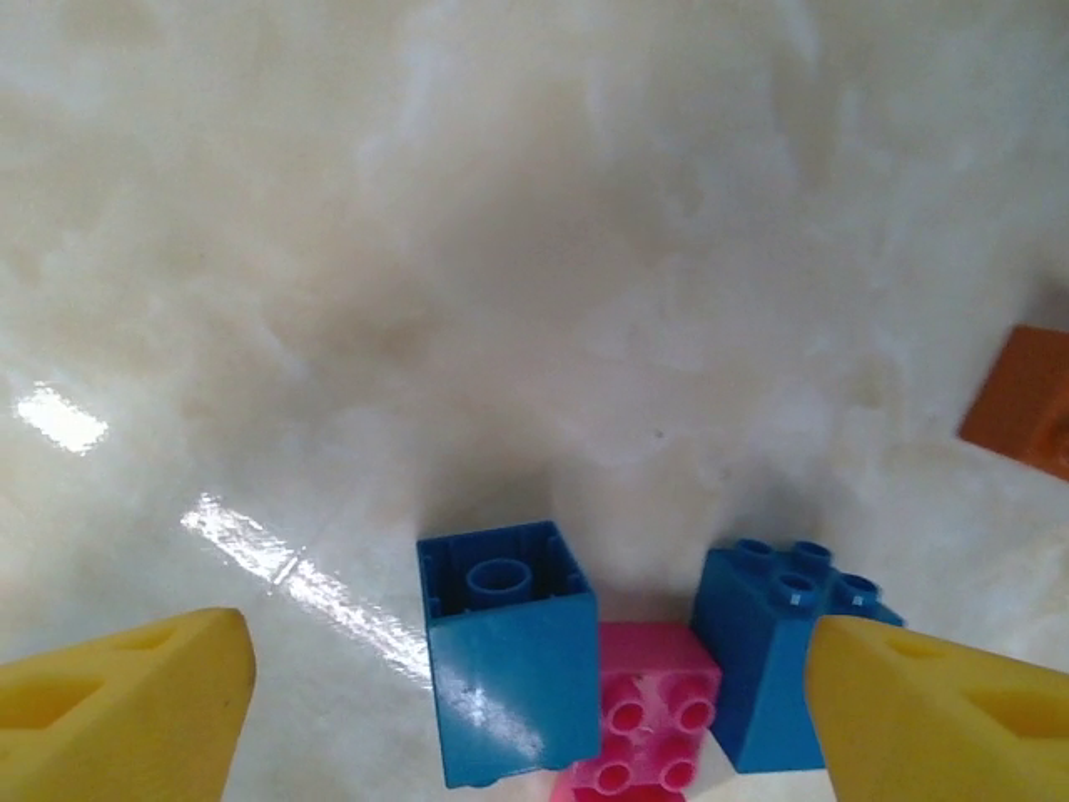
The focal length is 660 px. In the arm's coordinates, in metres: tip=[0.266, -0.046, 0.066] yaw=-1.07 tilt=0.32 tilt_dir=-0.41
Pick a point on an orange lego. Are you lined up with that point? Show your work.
Orange lego: at (1019, 416)
Where the gripper would land: (465, 500)
Offset right in the image ≈ 0.129 m
Offset up in the image ≈ 0.016 m
Image right, in the arm's axes = (cos(yaw), sin(yaw)) = (cos(-1.07), sin(-1.07)) = (0.480, -0.877)
Image up, in the arm's axes = (-sin(yaw), cos(yaw)) = (0.877, 0.480)
Move = offset right × image right + offset up × image up = 0.129 × (0.480, -0.877) + 0.016 × (0.877, 0.480) = (0.076, -0.105) m
New position = tip + move = (0.266, -0.046) + (0.076, -0.105) = (0.342, -0.151) m
Distance to move = √(0.076² + (-0.105)²) = 0.130 m
Lined up (within 0.02 m)? 0.130 ≥ 0.02, so no
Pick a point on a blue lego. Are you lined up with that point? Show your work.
Blue lego: at (510, 602)
Where the gripper would land: (465, 500)
Offset right in the image ≈ 0.004 m
Offset up in the image ≈ -0.010 m
Image right, in the arm's axes = (cos(yaw), sin(yaw)) = (cos(-1.07), sin(-1.07)) = (0.480, -0.877)
Image up, in the arm's axes = (-sin(yaw), cos(yaw)) = (0.877, 0.480)
Move = offset right × image right + offset up × image up = 0.004 × (0.480, -0.877) + (-0.010) × (0.877, 0.480) = (-0.007, -0.008) m
New position = tip + move = (0.266, -0.046) + (-0.007, -0.008) = (0.259, -0.054) m
Distance to move = √((-0.007)² + (-0.008)²) = 0.011 m
Lined up (within 0.02 m)? 0.011 < 0.02, so yes
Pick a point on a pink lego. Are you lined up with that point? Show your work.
Pink lego: at (658, 675)
Where the gripper would land: (465, 500)
Offset right in the image ≈ 0.039 m
Offset up in the image ≈ -0.037 m
Image right, in the arm's axes = (cos(yaw), sin(yaw)) = (cos(-1.07), sin(-1.07)) = (0.480, -0.877)
Image up, in the arm's axes = (-sin(yaw), cos(yaw)) = (0.877, 0.480)
Move = offset right × image right + offset up × image up = 0.039 × (0.480, -0.877) + (-0.037) × (0.877, 0.480) = (-0.014, -0.052) m
New position = tip + move = (0.266, -0.046) + (-0.014, -0.052) = (0.252, -0.098) m
Distance to move = √((-0.014)² + (-0.052)²) = 0.054 m
Lined up (within 0.02 m)? 0.054 ≥ 0.02, so no
